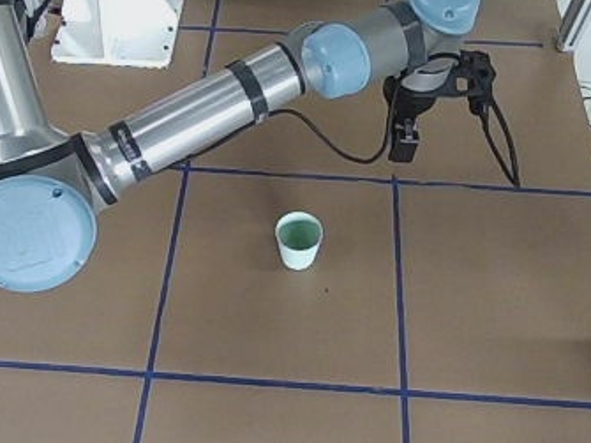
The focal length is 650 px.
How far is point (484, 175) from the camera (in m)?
1.248
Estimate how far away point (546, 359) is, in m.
1.039
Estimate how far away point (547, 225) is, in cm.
118.4
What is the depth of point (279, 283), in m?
1.115
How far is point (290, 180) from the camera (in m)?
1.236
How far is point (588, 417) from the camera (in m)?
0.985
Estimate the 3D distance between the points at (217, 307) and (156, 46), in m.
0.639
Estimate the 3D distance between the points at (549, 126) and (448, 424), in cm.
65.8
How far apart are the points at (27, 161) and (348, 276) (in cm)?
65.8
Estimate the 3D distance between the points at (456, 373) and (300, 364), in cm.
24.4
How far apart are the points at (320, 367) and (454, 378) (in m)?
0.210
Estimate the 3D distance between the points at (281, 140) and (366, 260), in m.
0.308
